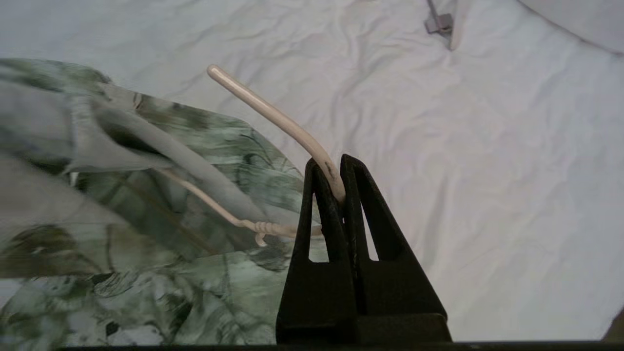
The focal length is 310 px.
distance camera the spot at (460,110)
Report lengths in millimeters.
It's 557 mm away.

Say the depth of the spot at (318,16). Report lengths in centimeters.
It's 58.3 cm away.

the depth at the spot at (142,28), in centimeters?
Close to 53.1 cm.

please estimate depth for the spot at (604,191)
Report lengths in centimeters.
The camera is 53.7 cm from the spot at (604,191).

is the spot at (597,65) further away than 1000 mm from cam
No

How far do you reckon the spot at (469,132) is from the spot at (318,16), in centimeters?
That's roughly 34.6 cm.

